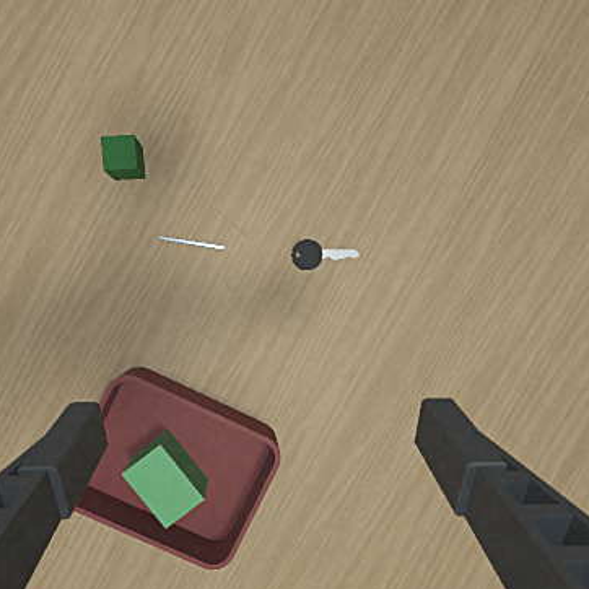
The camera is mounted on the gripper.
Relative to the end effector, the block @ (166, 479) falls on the left.
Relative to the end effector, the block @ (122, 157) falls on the left.
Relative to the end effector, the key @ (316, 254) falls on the right.
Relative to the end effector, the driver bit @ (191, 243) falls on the left.
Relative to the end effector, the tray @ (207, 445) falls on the left.
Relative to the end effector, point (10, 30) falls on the left.
